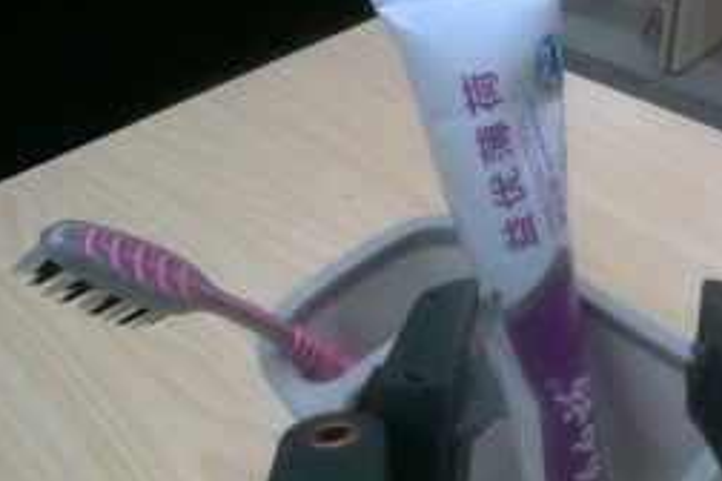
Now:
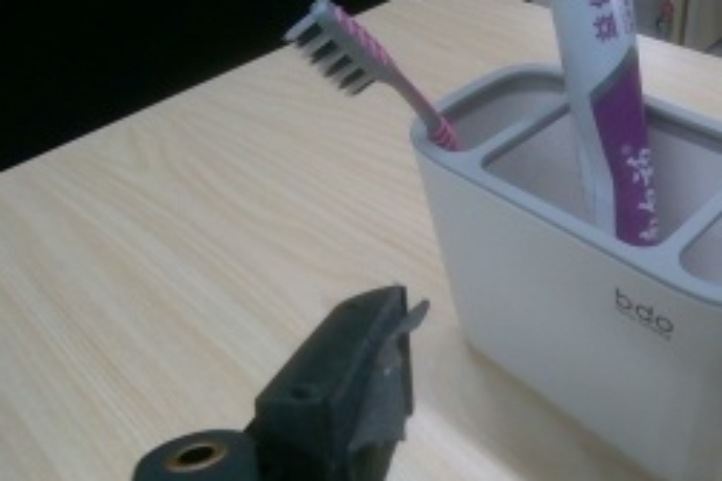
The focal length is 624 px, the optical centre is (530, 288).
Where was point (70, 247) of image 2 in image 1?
out of view
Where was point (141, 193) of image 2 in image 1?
[6, 287]
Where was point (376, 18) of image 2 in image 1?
[320, 59]
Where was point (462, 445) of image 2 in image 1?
out of view
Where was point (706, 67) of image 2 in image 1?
[686, 136]
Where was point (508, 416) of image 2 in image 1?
out of view
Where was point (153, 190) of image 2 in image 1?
[21, 283]
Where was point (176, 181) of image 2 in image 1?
hidden
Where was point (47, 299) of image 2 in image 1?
out of view
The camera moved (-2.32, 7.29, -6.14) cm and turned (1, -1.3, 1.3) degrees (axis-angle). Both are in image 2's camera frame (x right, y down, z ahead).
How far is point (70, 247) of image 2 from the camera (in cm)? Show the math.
Match in image 1: out of view, so can't triangulate
Depth ≈ 36.4 cm
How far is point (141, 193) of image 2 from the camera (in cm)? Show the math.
Match in image 1: (6, 287)
Lens distortion: small
With the camera's turn undone = (6, 287) rotated by (-1, 1.3, -1.3) degrees = (30, 309)
Shift in y = 309 − 193 = 116 px
Pixels from centre = 309 − 288 = 21 px
Depth = (focal length × move down − pixels from centre × move ahead) ÷ shift = (624 × 7.29 − 21 × (-6.14)) ÷ 116 = (4548.96 − (-128.94)) ÷ 116 = 4677.9 ÷ 116 = 40.3 cm
